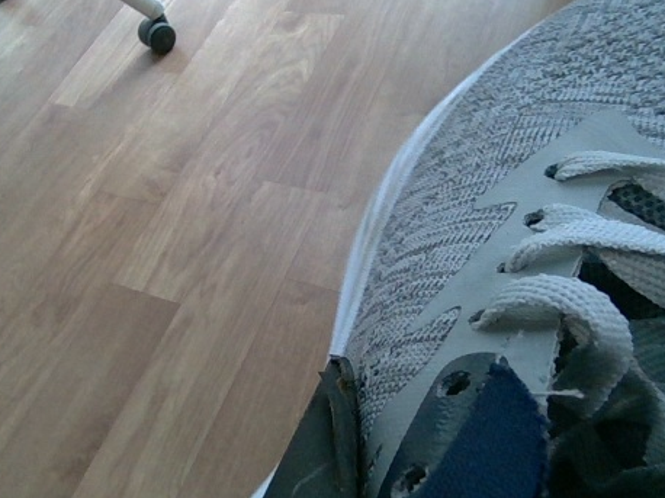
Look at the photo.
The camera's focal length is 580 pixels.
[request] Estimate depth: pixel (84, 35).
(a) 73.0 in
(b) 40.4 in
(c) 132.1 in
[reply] b
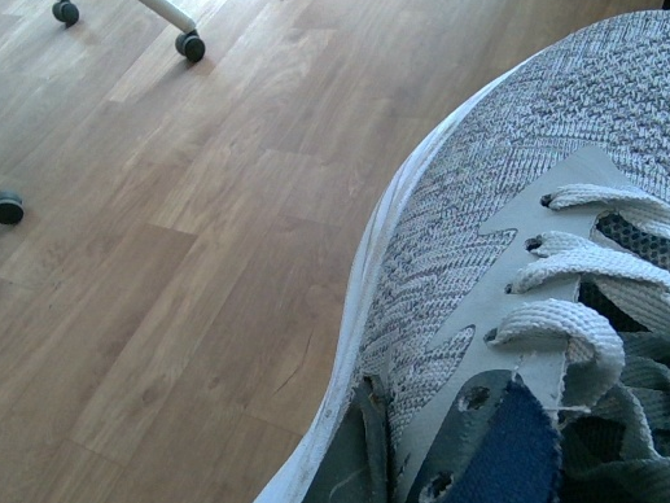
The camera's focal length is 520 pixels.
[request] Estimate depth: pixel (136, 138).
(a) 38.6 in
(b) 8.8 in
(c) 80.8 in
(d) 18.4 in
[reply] a
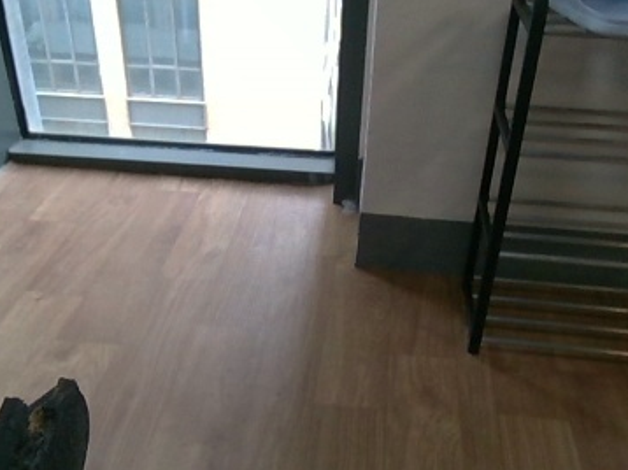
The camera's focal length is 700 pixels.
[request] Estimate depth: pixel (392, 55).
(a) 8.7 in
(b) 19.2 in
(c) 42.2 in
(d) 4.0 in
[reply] c
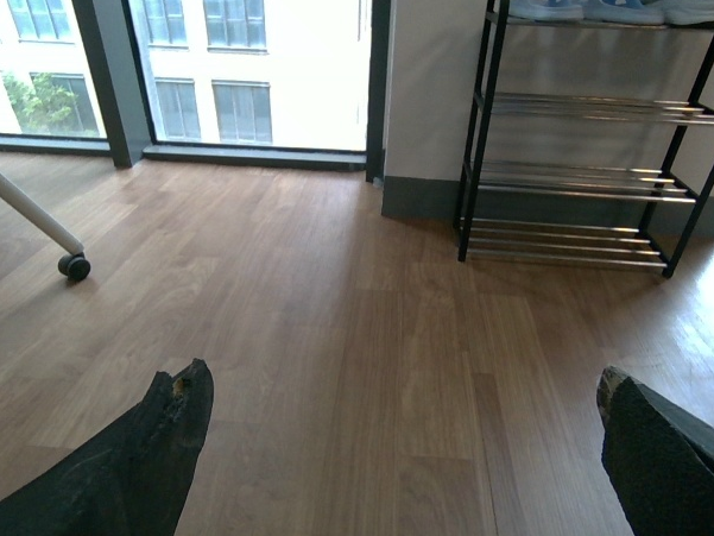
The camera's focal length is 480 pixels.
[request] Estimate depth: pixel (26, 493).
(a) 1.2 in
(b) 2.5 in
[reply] b
